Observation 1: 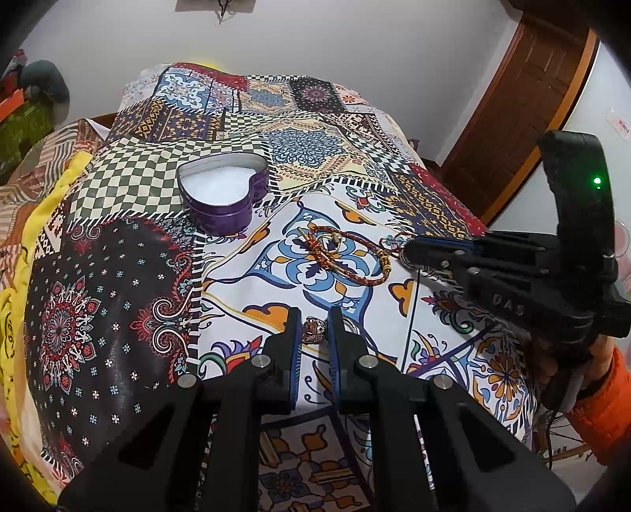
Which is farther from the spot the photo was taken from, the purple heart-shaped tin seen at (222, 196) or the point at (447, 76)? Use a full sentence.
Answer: Of the purple heart-shaped tin seen at (222, 196) and the point at (447, 76), the one farther from the camera is the point at (447, 76).
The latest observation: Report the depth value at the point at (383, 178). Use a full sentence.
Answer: The distance from the camera to the point at (383, 178) is 12.5 inches.
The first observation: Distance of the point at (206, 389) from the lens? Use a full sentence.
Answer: The point at (206, 389) sits 2.6 inches from the camera.
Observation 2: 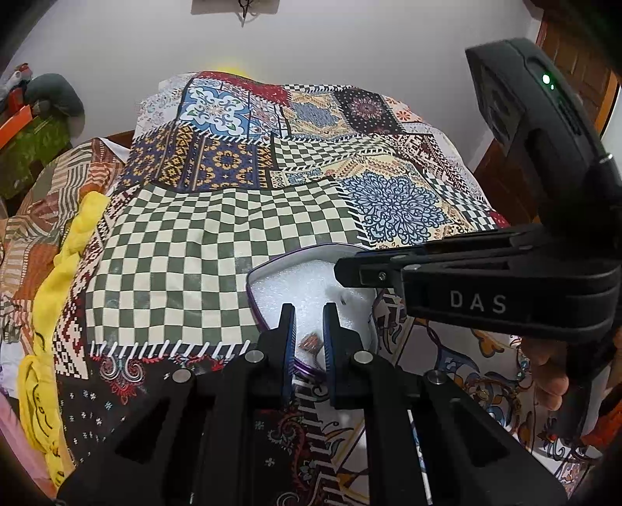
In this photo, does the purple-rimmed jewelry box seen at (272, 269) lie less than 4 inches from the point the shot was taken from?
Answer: Nope.
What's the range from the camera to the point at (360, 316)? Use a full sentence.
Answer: The point at (360, 316) lies at roughly 6.0 inches from the camera.
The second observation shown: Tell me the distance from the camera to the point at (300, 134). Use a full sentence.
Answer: The depth of the point at (300, 134) is 16.3 inches.
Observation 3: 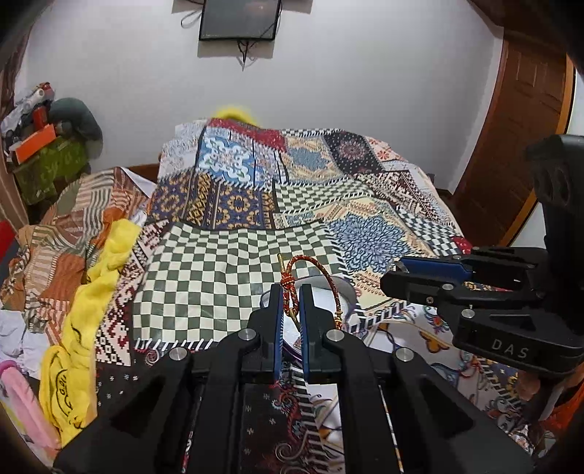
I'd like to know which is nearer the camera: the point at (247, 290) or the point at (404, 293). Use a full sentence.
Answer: Of the point at (247, 290) and the point at (404, 293), the one in front from the camera's view is the point at (404, 293).
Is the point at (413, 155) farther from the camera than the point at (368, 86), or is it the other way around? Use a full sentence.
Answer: Between the point at (413, 155) and the point at (368, 86), the more distant from the lens is the point at (413, 155).
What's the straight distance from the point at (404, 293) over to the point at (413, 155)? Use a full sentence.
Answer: distance from the point at (404, 293) to the point at (413, 155) is roughly 71.4 inches
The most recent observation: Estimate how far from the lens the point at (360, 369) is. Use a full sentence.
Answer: The camera is separated from the point at (360, 369) by 2.4 inches.
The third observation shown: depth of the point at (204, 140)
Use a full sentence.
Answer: The distance between the lens and the point at (204, 140) is 17.3 inches.
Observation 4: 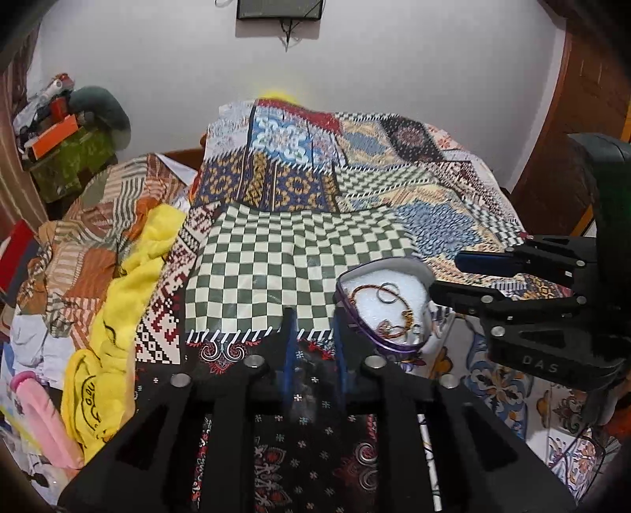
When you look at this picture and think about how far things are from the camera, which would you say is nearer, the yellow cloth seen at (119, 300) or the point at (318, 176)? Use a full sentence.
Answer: In this photo, of the yellow cloth seen at (119, 300) and the point at (318, 176), the one closer to the camera is the yellow cloth seen at (119, 300).
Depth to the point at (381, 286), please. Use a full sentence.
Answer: Seen from the camera, the point at (381, 286) lies at a depth of 9.1 inches.
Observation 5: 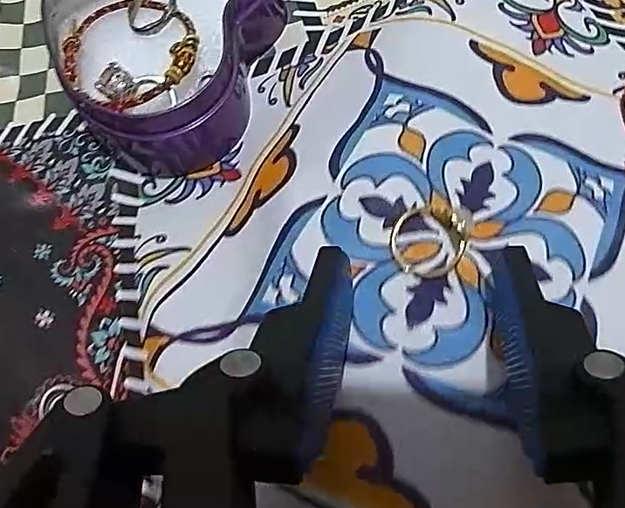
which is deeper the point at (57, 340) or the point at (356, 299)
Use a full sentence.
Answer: Between the point at (57, 340) and the point at (356, 299), the more distant from the lens is the point at (57, 340).
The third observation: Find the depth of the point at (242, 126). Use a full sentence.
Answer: The point at (242, 126) is at a depth of 23.5 inches.
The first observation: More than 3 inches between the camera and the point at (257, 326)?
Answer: Yep.
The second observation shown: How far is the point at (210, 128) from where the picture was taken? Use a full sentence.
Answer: As far as I can tell, the point at (210, 128) is 12.6 inches from the camera.
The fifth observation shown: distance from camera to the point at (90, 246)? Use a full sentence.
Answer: Along the camera's viewing axis, the point at (90, 246) is 7.0 inches out.
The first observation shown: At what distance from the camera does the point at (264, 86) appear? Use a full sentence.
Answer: The distance from the camera to the point at (264, 86) is 24.5 inches.
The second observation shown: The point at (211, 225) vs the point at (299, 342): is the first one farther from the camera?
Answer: Yep.
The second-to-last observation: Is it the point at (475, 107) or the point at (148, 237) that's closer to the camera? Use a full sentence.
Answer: Checking the point at (475, 107) against the point at (148, 237), the one with less depth is the point at (148, 237).
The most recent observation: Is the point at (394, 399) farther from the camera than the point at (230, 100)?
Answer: Nope.
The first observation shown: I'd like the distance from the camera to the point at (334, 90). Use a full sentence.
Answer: The photo places the point at (334, 90) at a depth of 25.9 inches.
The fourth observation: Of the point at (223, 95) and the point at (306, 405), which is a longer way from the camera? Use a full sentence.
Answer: As for the point at (223, 95) and the point at (306, 405), the farther away is the point at (223, 95).
